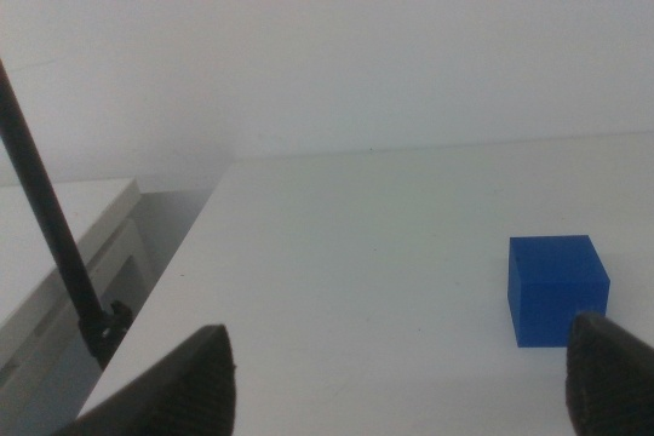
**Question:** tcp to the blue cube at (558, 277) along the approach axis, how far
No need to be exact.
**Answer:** 17 centimeters

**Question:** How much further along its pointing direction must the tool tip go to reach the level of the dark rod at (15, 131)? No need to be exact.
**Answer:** 28 centimeters

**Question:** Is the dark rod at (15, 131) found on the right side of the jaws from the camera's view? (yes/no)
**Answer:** no

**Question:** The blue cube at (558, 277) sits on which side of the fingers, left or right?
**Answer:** right

